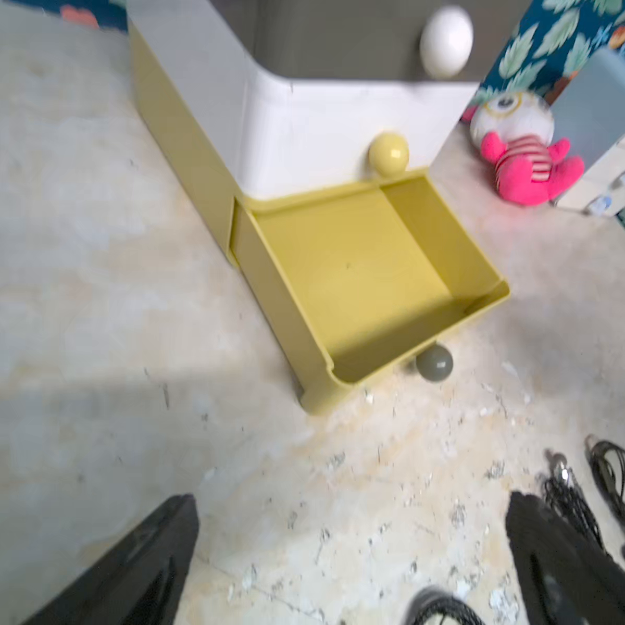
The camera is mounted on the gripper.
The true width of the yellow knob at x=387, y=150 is 2.7 centimetres.
